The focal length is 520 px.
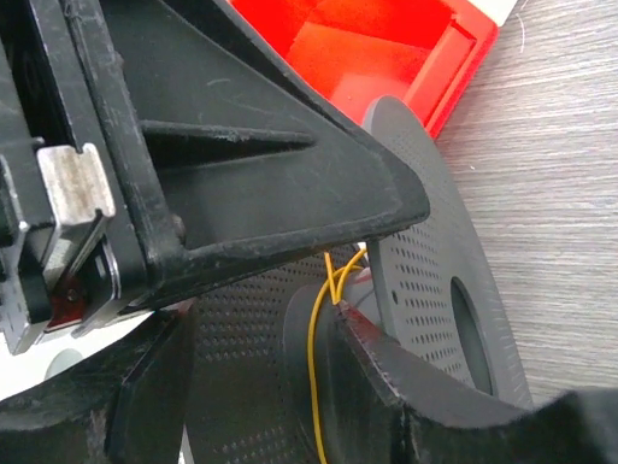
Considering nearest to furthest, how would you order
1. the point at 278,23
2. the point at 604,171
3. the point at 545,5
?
the point at 604,171 < the point at 545,5 < the point at 278,23

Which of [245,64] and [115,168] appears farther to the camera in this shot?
[245,64]

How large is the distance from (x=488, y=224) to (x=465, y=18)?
120 millimetres

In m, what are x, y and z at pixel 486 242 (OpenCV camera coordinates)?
(0.103, 0.007, 0.312)

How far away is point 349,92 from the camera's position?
0.391 meters

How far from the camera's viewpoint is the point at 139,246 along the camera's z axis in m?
0.071

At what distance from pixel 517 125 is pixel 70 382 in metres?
0.305

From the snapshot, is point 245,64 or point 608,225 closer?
point 245,64

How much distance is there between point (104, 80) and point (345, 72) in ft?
1.129

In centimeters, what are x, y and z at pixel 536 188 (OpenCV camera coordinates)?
(12.9, -2.5, 30.8)

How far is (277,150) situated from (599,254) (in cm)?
23.7

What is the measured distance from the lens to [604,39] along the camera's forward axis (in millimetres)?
316

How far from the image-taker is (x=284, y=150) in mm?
110

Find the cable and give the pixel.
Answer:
(312, 370)

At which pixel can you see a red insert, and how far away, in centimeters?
(355, 21), 38.4 centimeters

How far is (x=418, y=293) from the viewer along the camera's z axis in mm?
164

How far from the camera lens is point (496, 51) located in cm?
34.6

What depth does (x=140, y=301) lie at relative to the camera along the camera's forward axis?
8.2 cm

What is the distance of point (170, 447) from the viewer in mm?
111
